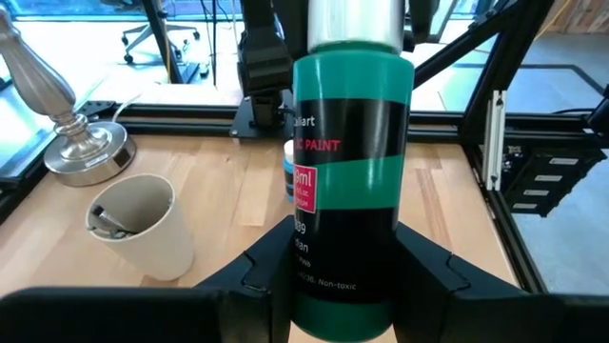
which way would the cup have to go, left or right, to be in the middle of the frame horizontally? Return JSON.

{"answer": "right"}

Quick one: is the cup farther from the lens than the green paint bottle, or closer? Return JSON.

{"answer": "farther"}

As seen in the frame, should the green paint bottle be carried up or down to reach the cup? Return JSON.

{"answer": "down"}

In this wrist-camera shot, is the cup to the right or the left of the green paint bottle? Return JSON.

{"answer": "left"}

